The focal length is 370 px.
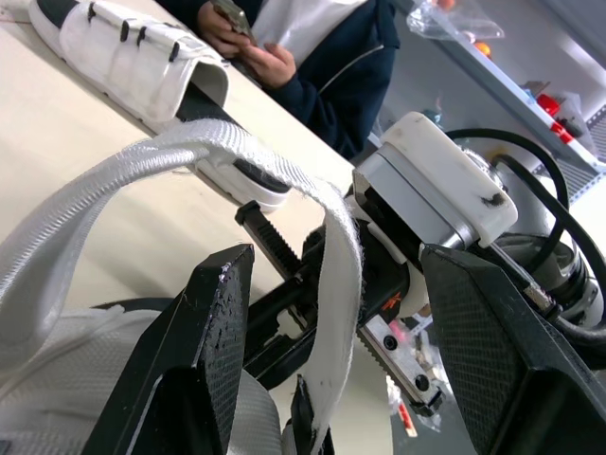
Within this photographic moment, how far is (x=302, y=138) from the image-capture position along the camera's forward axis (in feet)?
2.094

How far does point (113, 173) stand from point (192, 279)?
2.5cm

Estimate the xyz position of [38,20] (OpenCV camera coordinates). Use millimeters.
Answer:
(-216, -169, 300)

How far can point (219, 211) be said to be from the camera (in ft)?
0.986

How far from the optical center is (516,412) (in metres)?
0.061

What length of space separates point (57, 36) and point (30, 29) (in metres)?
0.032

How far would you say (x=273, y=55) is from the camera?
0.776 m

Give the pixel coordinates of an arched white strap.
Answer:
(238, 146)

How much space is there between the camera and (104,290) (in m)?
0.183

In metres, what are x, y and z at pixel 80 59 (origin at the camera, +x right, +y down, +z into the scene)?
(-0.182, -0.137, 0.298)

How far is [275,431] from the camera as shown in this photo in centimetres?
10.1

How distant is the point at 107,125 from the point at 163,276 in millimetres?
143

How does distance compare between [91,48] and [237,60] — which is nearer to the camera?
[91,48]

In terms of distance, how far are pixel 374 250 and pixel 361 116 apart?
773mm

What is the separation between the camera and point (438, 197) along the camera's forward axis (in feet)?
0.366

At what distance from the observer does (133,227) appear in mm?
226

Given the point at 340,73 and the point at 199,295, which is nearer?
the point at 199,295

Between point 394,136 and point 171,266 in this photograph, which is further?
point 171,266
